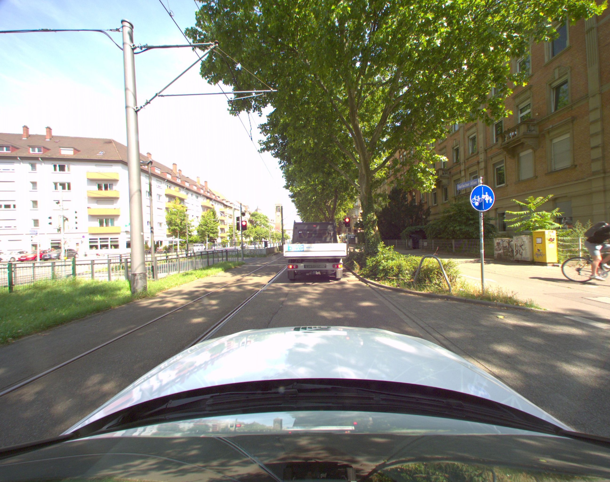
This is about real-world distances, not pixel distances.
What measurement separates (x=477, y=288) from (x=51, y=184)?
54.5 metres

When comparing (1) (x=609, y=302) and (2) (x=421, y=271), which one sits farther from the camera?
(2) (x=421, y=271)

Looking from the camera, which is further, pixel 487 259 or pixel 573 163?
pixel 573 163

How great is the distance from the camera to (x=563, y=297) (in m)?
4.98

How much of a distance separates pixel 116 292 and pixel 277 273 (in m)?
5.63

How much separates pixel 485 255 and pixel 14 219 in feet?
193

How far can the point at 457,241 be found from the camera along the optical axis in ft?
53.2

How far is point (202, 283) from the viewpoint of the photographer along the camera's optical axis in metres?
8.44

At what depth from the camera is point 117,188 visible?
3754cm

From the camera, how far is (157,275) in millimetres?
8638

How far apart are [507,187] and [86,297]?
24.9 meters

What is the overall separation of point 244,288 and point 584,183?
18839 millimetres

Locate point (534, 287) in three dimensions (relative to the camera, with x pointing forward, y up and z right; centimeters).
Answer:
(598, -124, 589)

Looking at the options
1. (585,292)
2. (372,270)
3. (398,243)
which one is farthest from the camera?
(398,243)

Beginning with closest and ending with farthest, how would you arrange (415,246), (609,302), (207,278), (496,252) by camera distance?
(609,302)
(207,278)
(496,252)
(415,246)

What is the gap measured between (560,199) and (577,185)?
1279 millimetres

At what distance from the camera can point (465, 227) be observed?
14.0 meters

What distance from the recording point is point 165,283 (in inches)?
308

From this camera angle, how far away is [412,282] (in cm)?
642

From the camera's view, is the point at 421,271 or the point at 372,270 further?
the point at 372,270

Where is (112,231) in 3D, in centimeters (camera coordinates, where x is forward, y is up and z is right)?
(3661, 133, -3157)

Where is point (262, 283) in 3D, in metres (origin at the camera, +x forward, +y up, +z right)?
(8.06, -1.54, -1.67)

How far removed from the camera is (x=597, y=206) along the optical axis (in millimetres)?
11996
